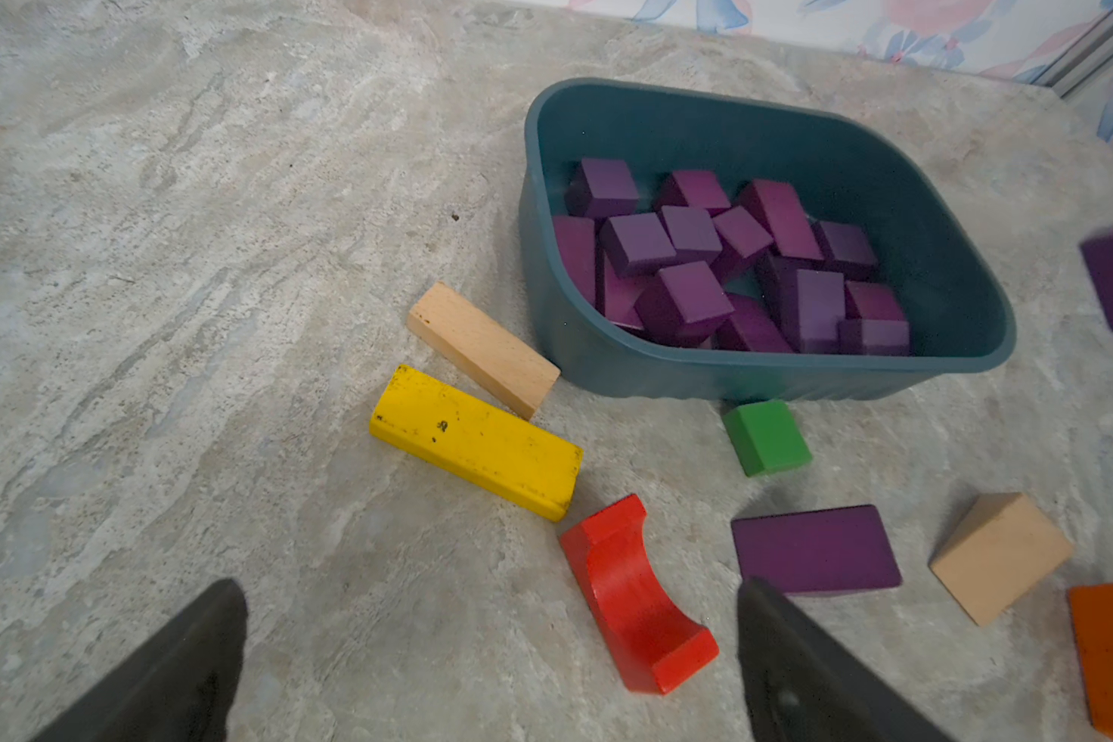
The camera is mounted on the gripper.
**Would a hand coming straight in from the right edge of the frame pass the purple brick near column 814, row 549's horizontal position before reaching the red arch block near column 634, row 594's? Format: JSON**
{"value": "yes"}

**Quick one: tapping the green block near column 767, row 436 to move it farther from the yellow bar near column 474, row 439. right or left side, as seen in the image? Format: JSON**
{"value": "left"}

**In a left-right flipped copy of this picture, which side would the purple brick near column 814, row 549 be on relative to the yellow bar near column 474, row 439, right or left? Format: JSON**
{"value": "left"}

